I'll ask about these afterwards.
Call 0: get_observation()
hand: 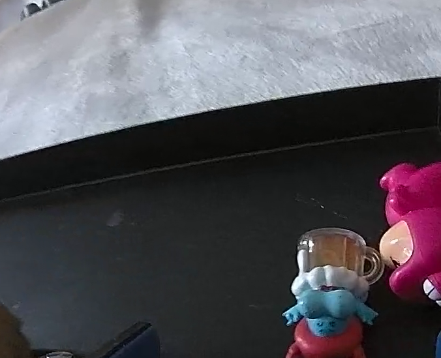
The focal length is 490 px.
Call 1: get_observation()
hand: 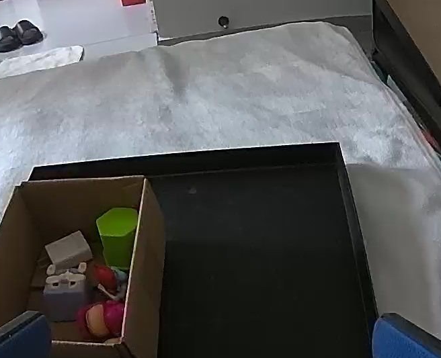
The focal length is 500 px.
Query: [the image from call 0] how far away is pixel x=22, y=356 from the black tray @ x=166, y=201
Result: 0.111 metres
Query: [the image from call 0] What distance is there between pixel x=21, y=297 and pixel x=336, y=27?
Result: 0.277 metres
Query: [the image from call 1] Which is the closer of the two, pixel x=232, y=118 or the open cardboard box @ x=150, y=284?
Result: the open cardboard box @ x=150, y=284
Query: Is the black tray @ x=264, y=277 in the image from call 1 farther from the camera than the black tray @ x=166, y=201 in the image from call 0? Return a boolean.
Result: true
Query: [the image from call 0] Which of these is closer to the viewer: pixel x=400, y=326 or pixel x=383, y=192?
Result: pixel x=400, y=326
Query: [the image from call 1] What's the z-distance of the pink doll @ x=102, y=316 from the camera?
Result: 0.424 metres
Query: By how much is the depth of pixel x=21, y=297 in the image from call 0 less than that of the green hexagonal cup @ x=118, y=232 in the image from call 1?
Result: 0.235 metres
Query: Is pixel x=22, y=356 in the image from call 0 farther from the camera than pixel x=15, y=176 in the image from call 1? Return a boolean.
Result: false
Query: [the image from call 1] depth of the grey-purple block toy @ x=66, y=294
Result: 0.444 metres
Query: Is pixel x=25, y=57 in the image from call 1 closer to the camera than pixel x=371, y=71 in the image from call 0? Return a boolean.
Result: false
